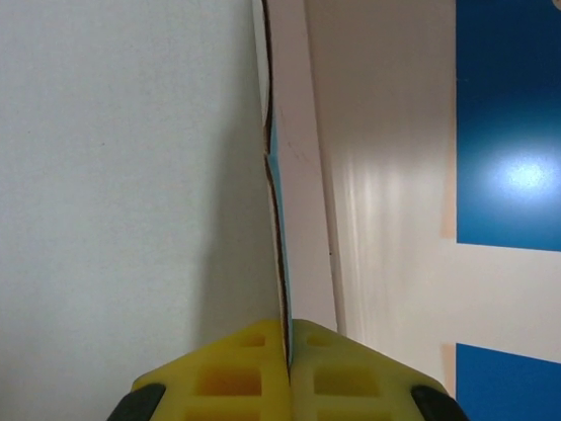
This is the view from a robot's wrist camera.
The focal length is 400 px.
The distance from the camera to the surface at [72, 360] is 0.188 m.
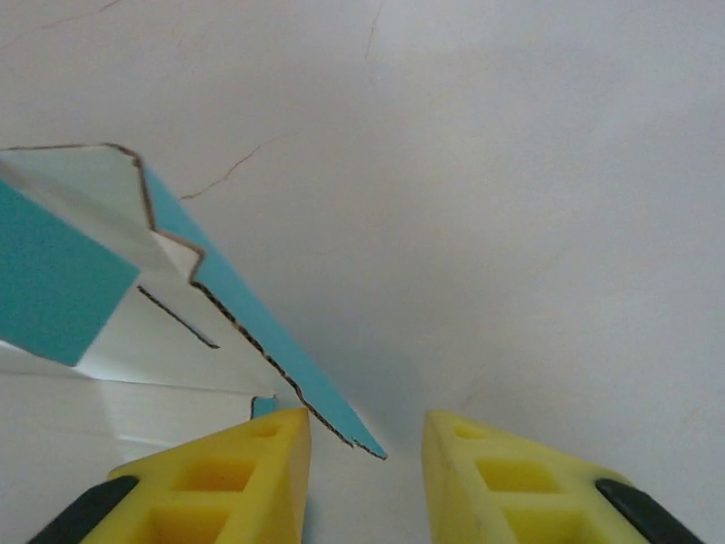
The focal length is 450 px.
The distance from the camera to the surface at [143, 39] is 0.273 m.
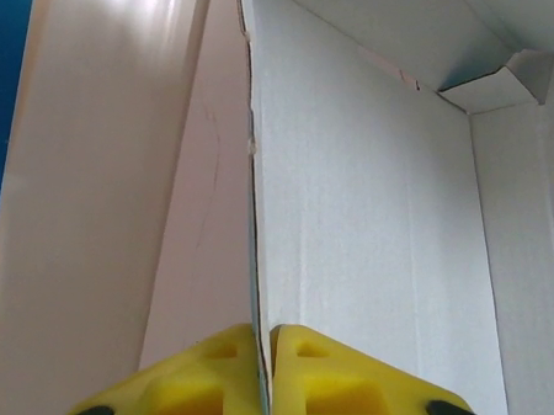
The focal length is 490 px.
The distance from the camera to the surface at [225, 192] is 0.351 m.
